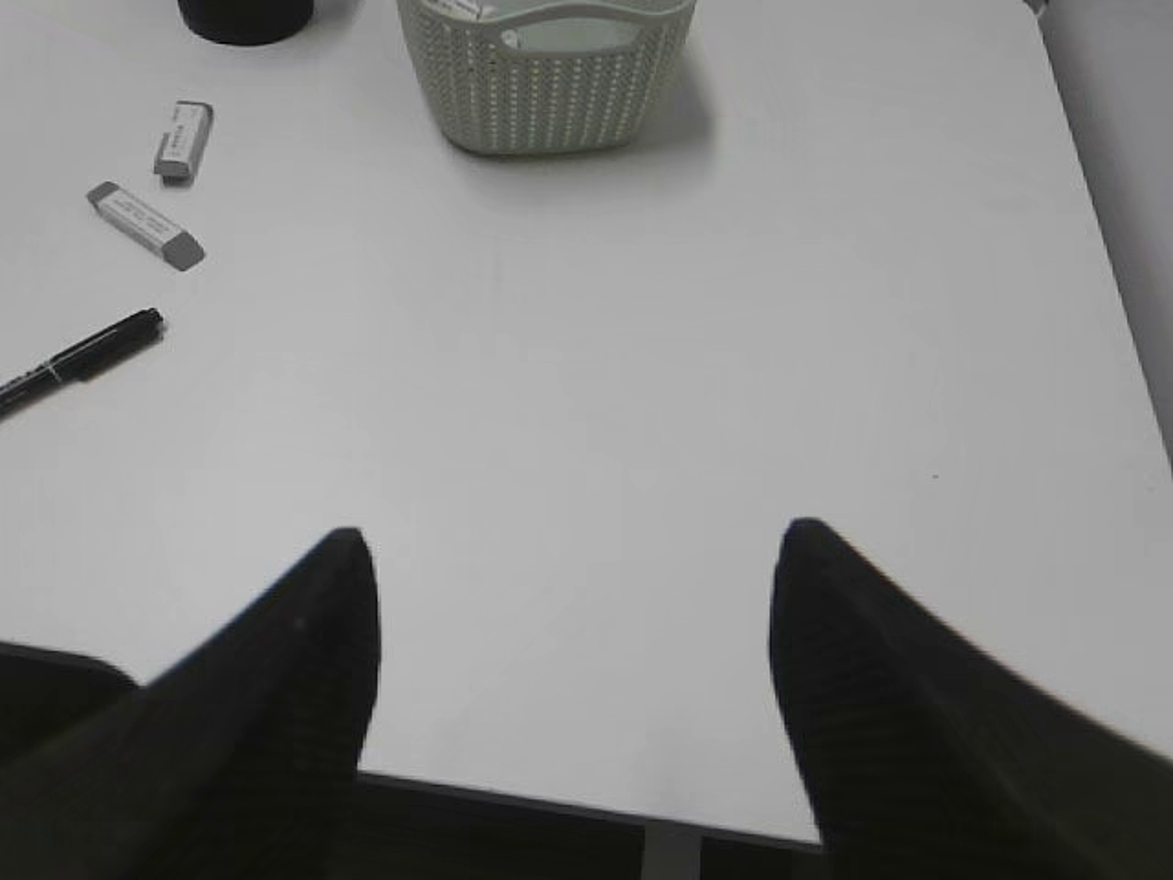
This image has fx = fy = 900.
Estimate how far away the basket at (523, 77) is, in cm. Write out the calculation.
Physical size: about 13.0 cm
Edge pixels: (418, 77), (669, 77)
Size in the image = 669 - 418 = 251 px
Distance from the camera = focal length * physical size / size in the image = 900 * 13.0 / 251 = 46.6 cm
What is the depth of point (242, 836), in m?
0.075
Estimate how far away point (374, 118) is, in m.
0.502
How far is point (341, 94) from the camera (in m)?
0.511
